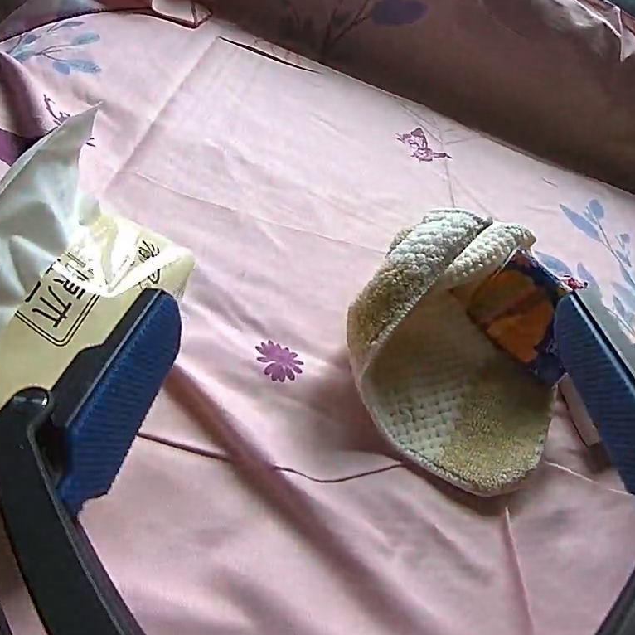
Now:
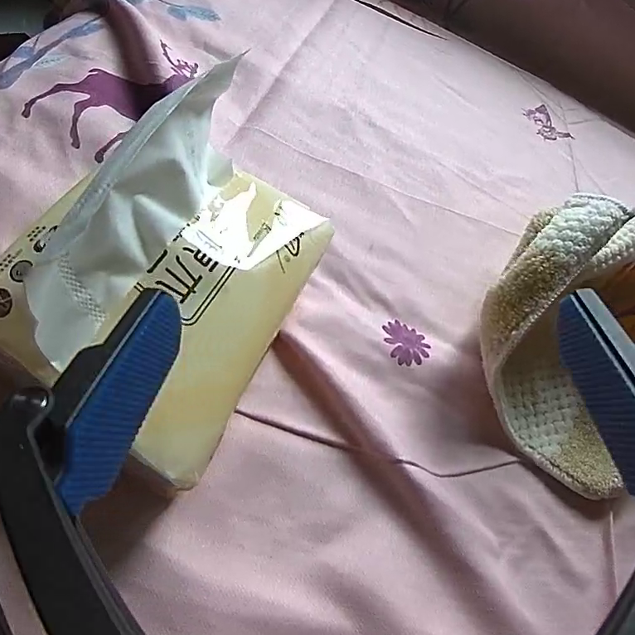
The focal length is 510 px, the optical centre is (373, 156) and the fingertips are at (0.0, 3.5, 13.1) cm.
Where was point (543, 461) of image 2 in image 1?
[426, 463]
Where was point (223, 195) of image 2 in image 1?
[92, 233]
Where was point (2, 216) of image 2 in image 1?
out of view
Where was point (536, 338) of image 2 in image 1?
[399, 347]
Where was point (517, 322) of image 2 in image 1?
[376, 333]
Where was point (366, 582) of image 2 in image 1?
[259, 581]
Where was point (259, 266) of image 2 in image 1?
[121, 293]
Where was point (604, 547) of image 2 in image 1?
[504, 541]
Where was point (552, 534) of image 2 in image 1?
[445, 530]
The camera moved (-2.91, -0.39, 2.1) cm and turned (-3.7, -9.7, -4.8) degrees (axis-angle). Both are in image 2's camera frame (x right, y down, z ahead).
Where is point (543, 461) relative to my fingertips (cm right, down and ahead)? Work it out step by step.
In image 1: (426, 463)
Lens distortion: too large to triangulate
Depth ≈ 20.0 cm
Right of the camera ≈ 8.0 cm
Down from the camera ≈ 14.4 cm
Offset = (right, down, depth) − fingertips = (8.0, 14.4, 20.0) − (0.0, 3.5, 13.1) = (8.0, 10.9, 6.9) cm
If I closed now, would that point be between the fingertips? no
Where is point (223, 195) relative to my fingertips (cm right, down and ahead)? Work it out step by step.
In image 1: (92, 233)
Lens distortion: too large to triangulate
Depth ≈ 17.9 cm
Right of the camera = (x − centre x) × depth / focal length = (223 − 373) × 17.9 / 510 = -5.3 cm
Down from the camera = (y − centre y) × depth / focal length = (195 − 156) × 17.9 / 510 = 1.4 cm
Offset = (right, down, depth) − fingertips = (-5.3, 1.4, 17.9) − (0.0, 3.5, 13.1) = (-5.3, -2.1, 4.8) cm
If I closed now, would that point be between the fingertips? no
